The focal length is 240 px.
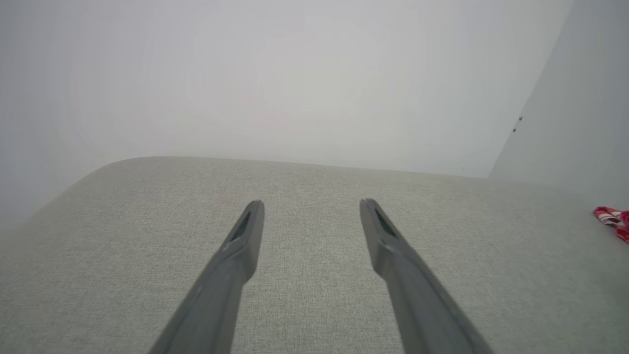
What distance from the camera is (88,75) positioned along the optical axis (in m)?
0.529

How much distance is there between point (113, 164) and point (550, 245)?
74.3 cm

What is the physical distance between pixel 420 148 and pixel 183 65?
66.1cm

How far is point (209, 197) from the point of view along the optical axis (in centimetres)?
35.3

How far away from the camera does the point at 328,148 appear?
67.8 cm

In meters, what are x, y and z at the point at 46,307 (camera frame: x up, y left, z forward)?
(-0.124, 0.235, 0.198)

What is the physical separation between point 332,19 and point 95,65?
540 mm

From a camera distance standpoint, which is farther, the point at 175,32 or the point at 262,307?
the point at 175,32

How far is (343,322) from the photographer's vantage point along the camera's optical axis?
211 millimetres

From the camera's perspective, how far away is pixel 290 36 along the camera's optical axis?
0.537 meters

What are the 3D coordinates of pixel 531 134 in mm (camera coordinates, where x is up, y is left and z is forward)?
(101, -662, 699)

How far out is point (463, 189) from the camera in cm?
44.8

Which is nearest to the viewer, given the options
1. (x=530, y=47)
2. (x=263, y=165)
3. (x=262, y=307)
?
(x=262, y=307)

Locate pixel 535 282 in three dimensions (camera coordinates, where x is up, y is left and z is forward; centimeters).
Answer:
(-13.3, -26.0, 26.5)

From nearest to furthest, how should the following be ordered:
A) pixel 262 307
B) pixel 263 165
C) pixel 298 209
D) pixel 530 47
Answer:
pixel 262 307
pixel 298 209
pixel 263 165
pixel 530 47

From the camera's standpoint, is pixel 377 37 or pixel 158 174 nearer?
pixel 158 174

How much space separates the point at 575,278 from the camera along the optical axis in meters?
0.277

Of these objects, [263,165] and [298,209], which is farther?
[263,165]

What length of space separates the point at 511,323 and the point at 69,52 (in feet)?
2.868

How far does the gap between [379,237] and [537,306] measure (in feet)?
0.983

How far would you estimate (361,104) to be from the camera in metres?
0.631

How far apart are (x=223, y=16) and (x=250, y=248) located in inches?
22.46

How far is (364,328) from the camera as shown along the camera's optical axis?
208mm
